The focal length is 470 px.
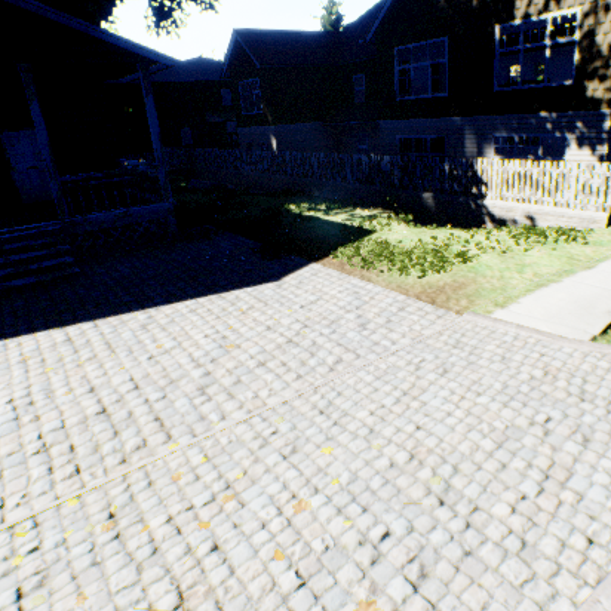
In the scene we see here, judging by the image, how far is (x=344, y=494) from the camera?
3974 mm

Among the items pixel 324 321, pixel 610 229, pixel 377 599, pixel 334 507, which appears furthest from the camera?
pixel 610 229

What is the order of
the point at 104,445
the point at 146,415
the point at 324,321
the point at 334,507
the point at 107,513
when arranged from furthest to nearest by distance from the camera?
1. the point at 324,321
2. the point at 146,415
3. the point at 104,445
4. the point at 107,513
5. the point at 334,507

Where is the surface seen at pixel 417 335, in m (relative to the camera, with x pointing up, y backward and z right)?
(-0.42, -6.59, 1.58)

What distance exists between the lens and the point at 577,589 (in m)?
3.04

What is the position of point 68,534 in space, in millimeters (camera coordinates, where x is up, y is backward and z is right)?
(-1806, -3999, -1861)

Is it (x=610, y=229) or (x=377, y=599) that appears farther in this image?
(x=610, y=229)

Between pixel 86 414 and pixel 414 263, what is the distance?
6.26 m

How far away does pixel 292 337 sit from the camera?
22.8 ft

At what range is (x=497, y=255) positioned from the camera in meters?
9.50

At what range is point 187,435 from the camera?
5.07 meters

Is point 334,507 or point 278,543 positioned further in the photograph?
point 334,507

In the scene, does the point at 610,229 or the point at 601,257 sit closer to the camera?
the point at 601,257

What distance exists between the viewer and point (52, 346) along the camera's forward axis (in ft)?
24.6

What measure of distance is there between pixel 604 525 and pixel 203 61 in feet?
173

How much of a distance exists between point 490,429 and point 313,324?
132 inches

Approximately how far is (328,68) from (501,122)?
17.3m

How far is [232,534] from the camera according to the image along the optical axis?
376cm

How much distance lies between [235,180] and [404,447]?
90.2 feet

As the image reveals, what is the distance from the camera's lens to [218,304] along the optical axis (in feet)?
27.7

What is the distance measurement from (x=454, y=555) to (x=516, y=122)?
52.0ft

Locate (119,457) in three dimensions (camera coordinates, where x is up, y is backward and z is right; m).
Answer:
(-1.48, -4.86, -1.81)

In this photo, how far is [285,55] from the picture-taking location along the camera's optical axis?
28480mm
